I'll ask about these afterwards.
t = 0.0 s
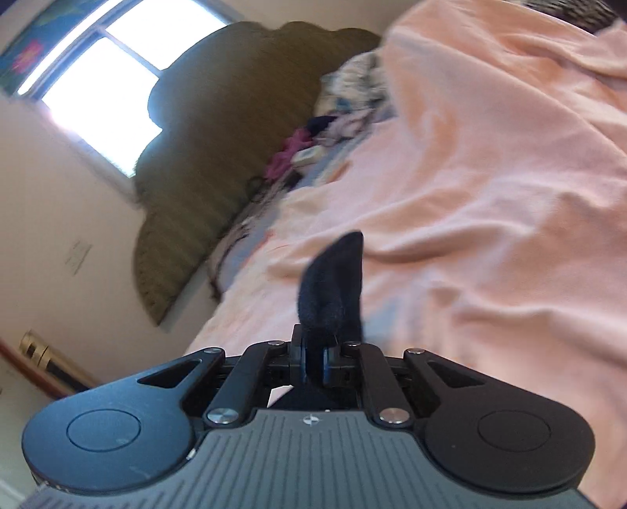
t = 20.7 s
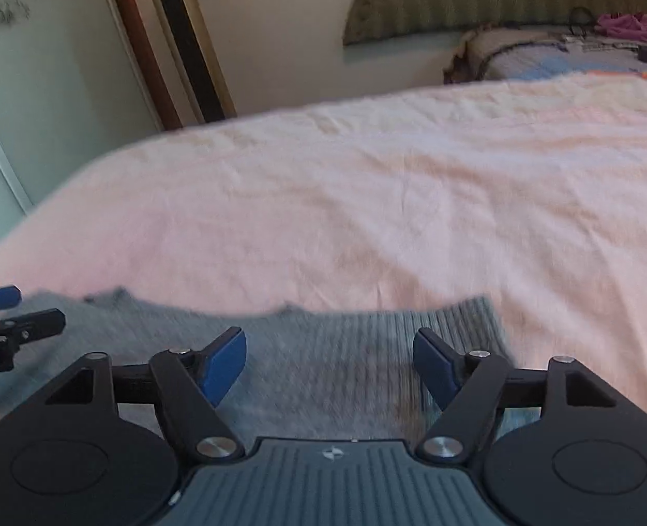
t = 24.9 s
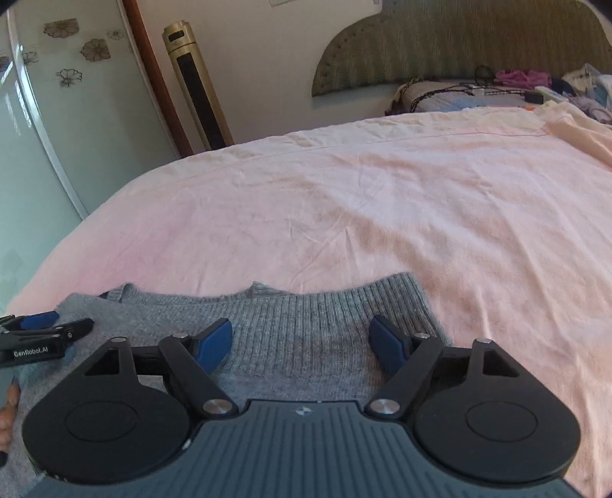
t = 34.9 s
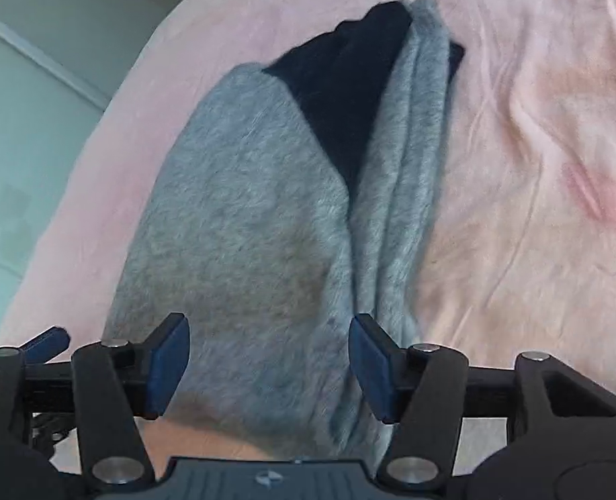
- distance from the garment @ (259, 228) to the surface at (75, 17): 112.1 centimetres
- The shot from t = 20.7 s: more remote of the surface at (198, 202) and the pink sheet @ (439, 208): the surface at (198, 202)
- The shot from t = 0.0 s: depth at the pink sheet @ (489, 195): 16.9 centimetres
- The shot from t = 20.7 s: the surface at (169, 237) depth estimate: 32.9 centimetres
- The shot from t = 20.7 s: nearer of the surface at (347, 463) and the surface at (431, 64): the surface at (347, 463)
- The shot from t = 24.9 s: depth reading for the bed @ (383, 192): 26.3 centimetres
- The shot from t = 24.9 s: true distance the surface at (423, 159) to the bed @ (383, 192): 8.5 centimetres
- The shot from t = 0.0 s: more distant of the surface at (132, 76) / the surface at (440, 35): the surface at (132, 76)
